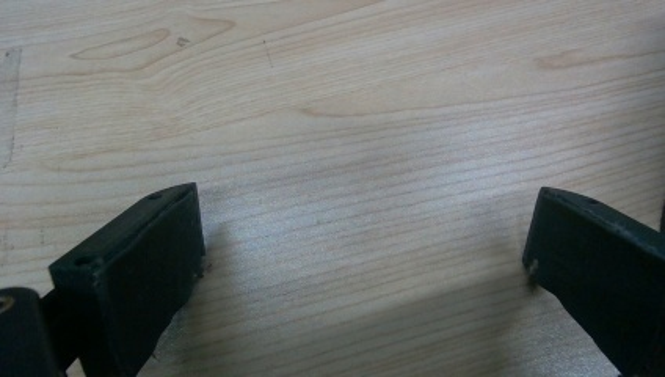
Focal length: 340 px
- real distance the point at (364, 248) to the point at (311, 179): 26 millimetres
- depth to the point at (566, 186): 102 millimetres
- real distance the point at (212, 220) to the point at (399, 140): 62 millimetres
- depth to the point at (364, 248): 93 millimetres
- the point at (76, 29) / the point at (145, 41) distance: 28 millimetres
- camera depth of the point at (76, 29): 128 millimetres
